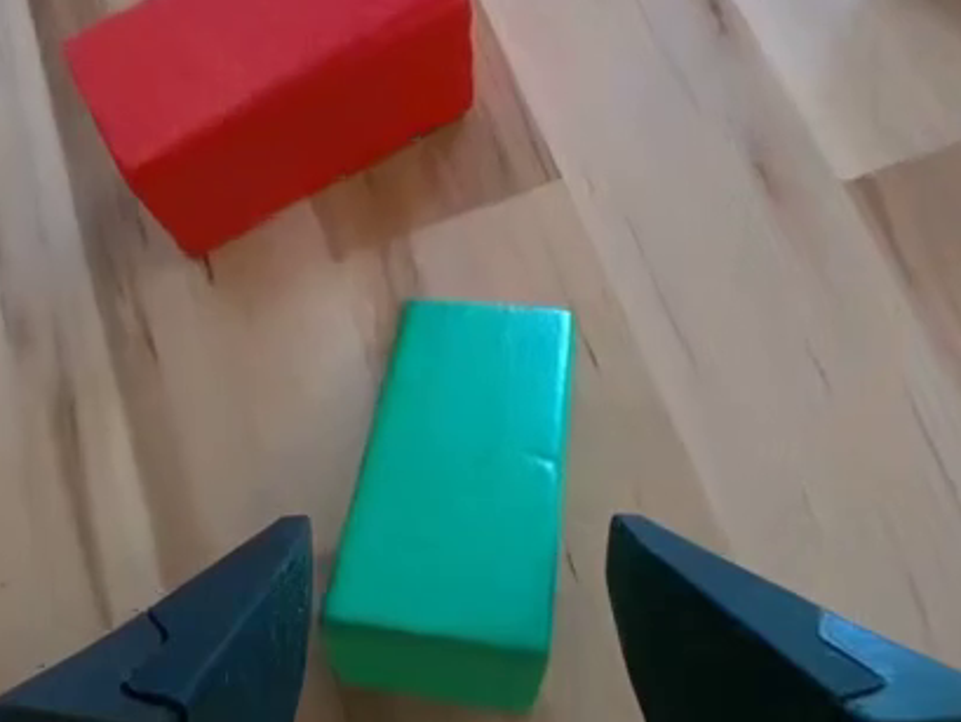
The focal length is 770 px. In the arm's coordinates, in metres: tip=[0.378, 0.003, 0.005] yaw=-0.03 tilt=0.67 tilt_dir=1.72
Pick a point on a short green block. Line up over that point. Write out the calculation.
Short green block: pixel (454, 497)
Spot straight below the gripper: (470, 546)
Gap right in the picture ≈ -0.002 m
Gap up in the picture ≈ 0.007 m
Picture right, in the arm's axes = (cos(yaw), sin(yaw)) = (cos(-0.03), sin(-0.03)) = (1.000, -0.030)
Picture up, in the arm's axes = (-sin(yaw), cos(yaw)) = (0.030, 1.000)
Move = gap right × picture right + gap up × picture up = -0.002 × (1.000, -0.030) + 0.007 × (0.030, 1.000) = (-0.002, 0.007) m
Goal = tip + move = (0.378, 0.003) + (-0.002, 0.007) = (0.376, 0.010) m
Distance to move = √((-0.002)² + 0.007²) = 0.007 m
Lined up already (within 0.02 m)? 0.007 < 0.02, so yes
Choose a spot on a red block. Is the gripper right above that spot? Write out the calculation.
Red block: pixel (278, 97)
Spot straight below the gripper: (470, 546)
Gap right in the picture ≈ -0.027 m
Gap up in the picture ≈ 0.067 m
Picture right, in the arm's axes = (cos(yaw), sin(yaw)) = (cos(-0.03), sin(-0.03)) = (1.000, -0.030)
Picture up, in the arm's axes = (-sin(yaw), cos(yaw)) = (0.030, 1.000)
Move = gap right × picture right + gap up × picture up = -0.027 × (1.000, -0.030) + 0.067 × (0.030, 1.000) = (-0.025, 0.068) m
Goal = tip + move = (0.378, 0.003) + (-0.025, 0.068) = (0.353, 0.071) m
Distance to move = √((-0.025)² + 0.068²) = 0.072 m
Lined up (within 0.02 m)? 0.072 ≥ 0.02, so no
